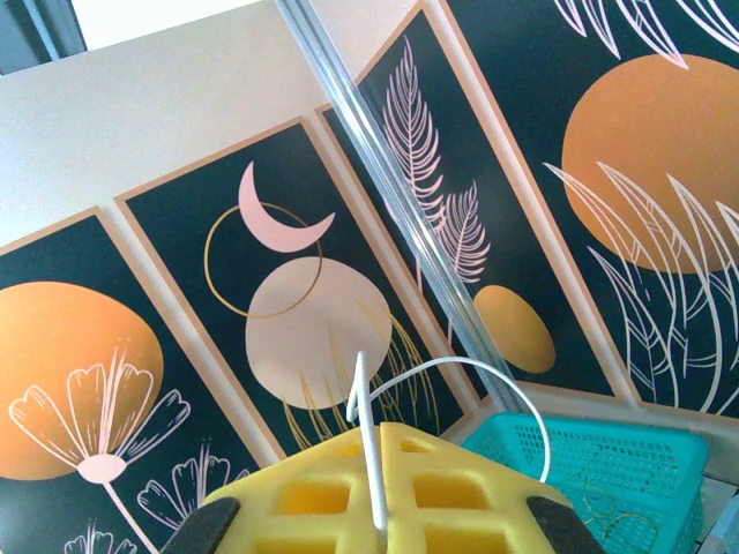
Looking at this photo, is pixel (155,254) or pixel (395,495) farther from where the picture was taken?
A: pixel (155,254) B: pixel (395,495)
A: pixel (155,254)
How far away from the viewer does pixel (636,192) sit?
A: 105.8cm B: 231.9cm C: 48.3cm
C: 48.3cm
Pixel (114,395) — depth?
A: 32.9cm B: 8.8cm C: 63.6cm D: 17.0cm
C: 63.6cm
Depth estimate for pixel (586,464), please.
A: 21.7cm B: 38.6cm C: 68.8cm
C: 68.8cm
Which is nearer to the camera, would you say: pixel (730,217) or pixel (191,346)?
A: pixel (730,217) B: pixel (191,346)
A: pixel (730,217)
